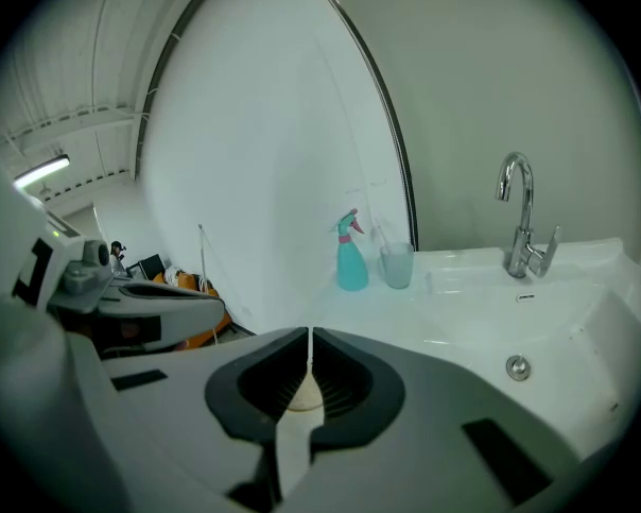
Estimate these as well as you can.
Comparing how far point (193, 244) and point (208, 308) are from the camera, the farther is point (193, 244).
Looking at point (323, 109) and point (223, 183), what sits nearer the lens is point (323, 109).
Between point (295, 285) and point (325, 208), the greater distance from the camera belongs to point (295, 285).
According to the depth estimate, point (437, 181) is 0.42 metres from the camera.
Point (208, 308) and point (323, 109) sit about 0.50 metres from each other.
